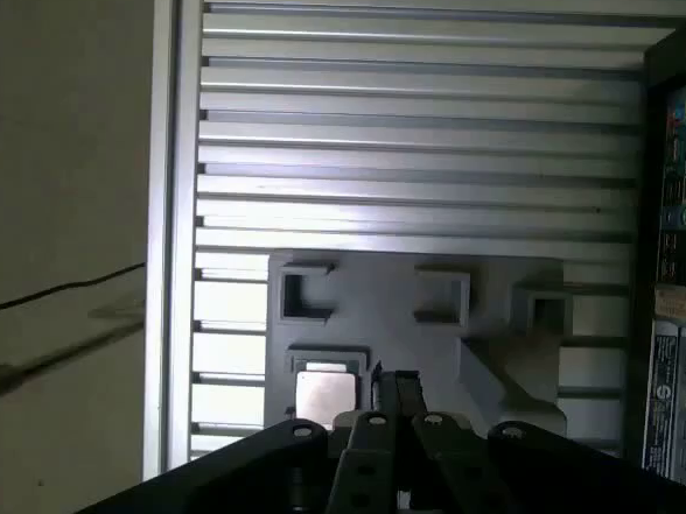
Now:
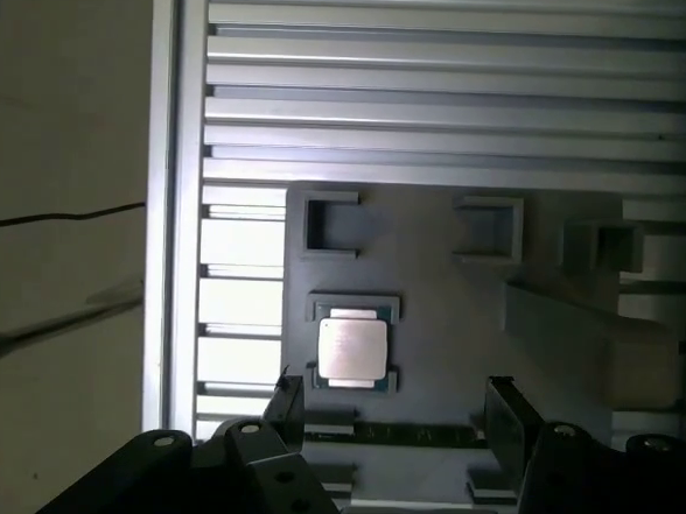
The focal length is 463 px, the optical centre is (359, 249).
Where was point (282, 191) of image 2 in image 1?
[265, 257]
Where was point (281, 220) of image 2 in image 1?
[265, 282]
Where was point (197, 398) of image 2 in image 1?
[191, 436]
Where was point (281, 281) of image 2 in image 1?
[265, 336]
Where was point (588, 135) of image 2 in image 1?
[534, 208]
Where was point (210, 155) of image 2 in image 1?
[202, 225]
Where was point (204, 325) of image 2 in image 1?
[198, 373]
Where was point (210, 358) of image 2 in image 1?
[203, 402]
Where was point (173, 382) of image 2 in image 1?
[170, 424]
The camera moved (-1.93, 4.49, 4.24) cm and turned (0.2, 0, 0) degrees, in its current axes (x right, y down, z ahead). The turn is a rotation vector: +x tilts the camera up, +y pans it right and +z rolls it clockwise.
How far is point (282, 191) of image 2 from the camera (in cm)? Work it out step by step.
Match in image 1: (265, 257)
Lens distortion: small
Without the rotation = (265, 257) rotated by (-0.2, 0, 0) degrees = (265, 259)
Disparity in y = 259 - 191 = 68 px
Pixels from centre = 259 - 249 = 10 px
Depth = (focal length * move down - pixels from centre * move ahead) / disparity = (463 * 4.49 - 10 * 4.24) / 68 = (2078.87 - 42.4) / 68 = 2036.47 / 68 = 29.9 cm
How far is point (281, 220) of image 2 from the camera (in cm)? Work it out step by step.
Match in image 1: (265, 282)
Lens distortion: small
Without the rotation = (265, 282) rotated by (-0.2, 0, 0) degrees = (265, 284)
Disparity in y = 284 - 220 = 64 px
Pixels from centre = 284 - 249 = 35 px
Depth = (focal length * move down - pixels from centre * move ahead) / disparity = (463 * 4.49 - 35 * 4.24) / 64 = (2078.87 - 148.4) / 64 = 1930.47 / 64 = 30.2 cm
